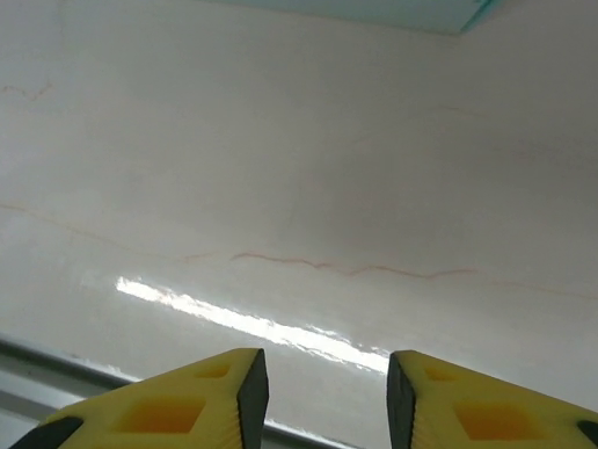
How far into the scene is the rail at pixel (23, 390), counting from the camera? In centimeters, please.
about 20.5 centimeters
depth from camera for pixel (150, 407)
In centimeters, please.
about 7.3 centimeters
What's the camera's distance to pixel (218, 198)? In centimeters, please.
about 18.8 centimeters
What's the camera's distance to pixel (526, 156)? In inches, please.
about 6.7 inches
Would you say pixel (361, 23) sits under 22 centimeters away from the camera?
yep
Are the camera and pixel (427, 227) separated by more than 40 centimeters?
nope
